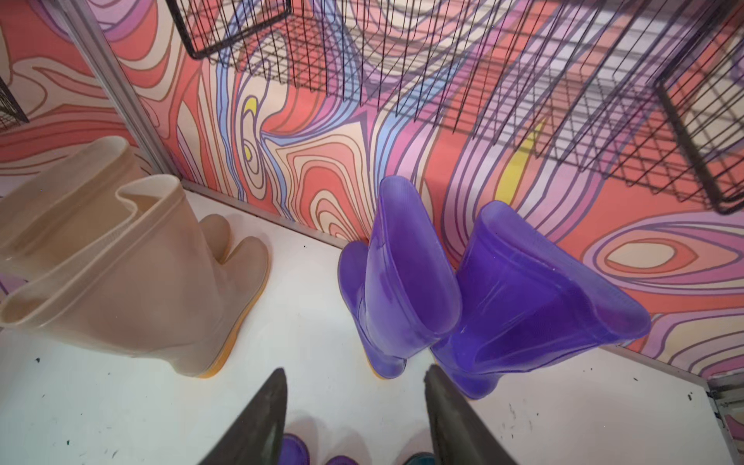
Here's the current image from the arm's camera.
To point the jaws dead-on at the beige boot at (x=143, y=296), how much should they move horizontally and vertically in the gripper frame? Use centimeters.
To center the beige boot at (x=143, y=296) on the tool axis, the gripper moves 21.4 cm left and 7.9 cm down.

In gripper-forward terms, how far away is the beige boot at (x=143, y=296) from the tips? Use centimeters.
Roughly 13.9 cm ahead of the tips.

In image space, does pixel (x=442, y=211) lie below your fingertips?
No.

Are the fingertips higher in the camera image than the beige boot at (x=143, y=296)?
No.

